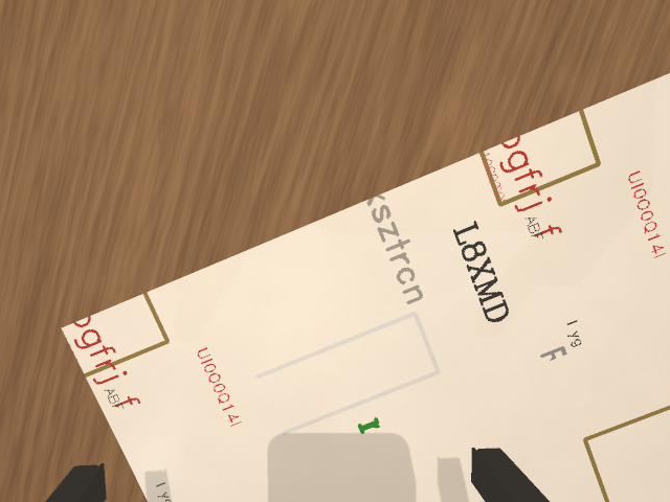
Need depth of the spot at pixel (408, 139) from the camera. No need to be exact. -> 0.15m
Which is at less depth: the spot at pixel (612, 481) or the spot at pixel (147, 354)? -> the spot at pixel (147, 354)
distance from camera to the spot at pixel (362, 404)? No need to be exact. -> 0.16m
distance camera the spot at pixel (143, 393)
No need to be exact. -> 0.15m
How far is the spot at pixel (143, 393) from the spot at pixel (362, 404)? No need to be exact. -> 0.08m
